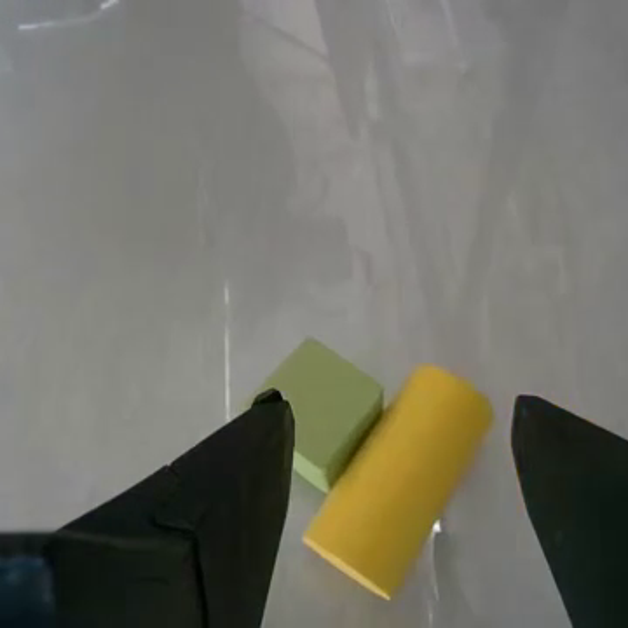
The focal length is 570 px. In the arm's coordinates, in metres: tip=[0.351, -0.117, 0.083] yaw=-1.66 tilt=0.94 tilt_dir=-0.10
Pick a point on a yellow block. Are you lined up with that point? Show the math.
Yellow block: at (389, 496)
Spot straight below the gripper: (390, 495)
Error right in the picture ≈ 0.000 m
Error up in the picture ≈ 0.000 m
Picture right, in the arm's axes = (cos(yaw), sin(yaw)) = (cos(-1.66), sin(-1.66)) = (-0.089, -0.996)
Picture up, in the arm's axes = (-sin(yaw), cos(yaw)) = (0.996, -0.089)
Move = error right · picture right + error up · picture up = 0.000 · (-0.089, -0.996) + 0.000 · (0.996, -0.089) = (0.000, 0.000) m
New position = tip + move = (0.351, -0.117) + (0.000, 0.000) = (0.351, -0.117) m
Distance to move = √(0.000² + 0.000²) = 0.000 m
Lined up (within 0.02 m)? 0.000 < 0.02, so yes
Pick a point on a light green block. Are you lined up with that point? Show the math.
Light green block: at (332, 391)
Spot straight below the gripper: (390, 495)
Error right in the picture ≈ -0.016 m
Error up in the picture ≈ 0.029 m
Picture right, in the arm's axes = (cos(yaw), sin(yaw)) = (cos(-1.66), sin(-1.66)) = (-0.089, -0.996)
Picture up, in the arm's axes = (-sin(yaw), cos(yaw)) = (0.996, -0.089)
Move = error right · picture right + error up · picture up = -0.016 · (-0.089, -0.996) + 0.029 · (0.996, -0.089) = (0.030, 0.013) m
New position = tip + move = (0.351, -0.117) + (0.030, 0.013) = (0.381, -0.104) m
Distance to move = √(0.030² + 0.013²) = 0.033 m
Lined up (within 0.02 m)? 0.033 ≥ 0.02, so no
